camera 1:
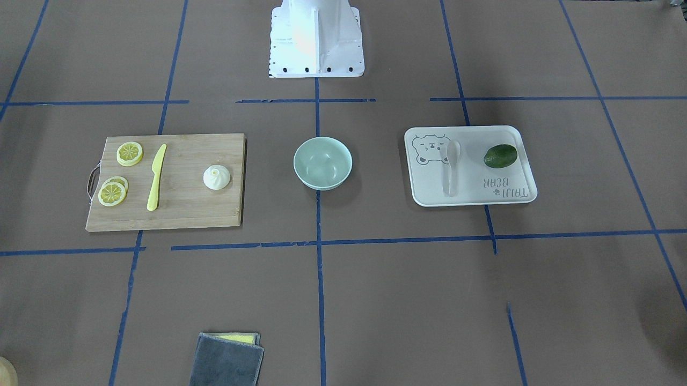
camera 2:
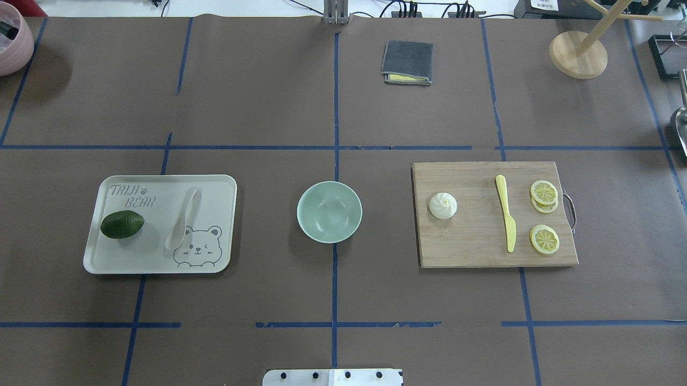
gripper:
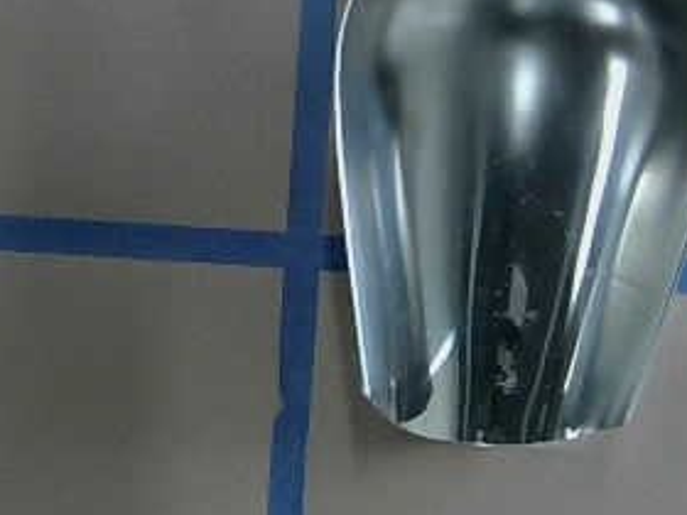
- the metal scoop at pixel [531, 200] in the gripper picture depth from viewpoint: 28.9 cm.
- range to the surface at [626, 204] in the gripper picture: 28.8 cm.
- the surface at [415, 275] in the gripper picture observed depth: 29.2 cm.
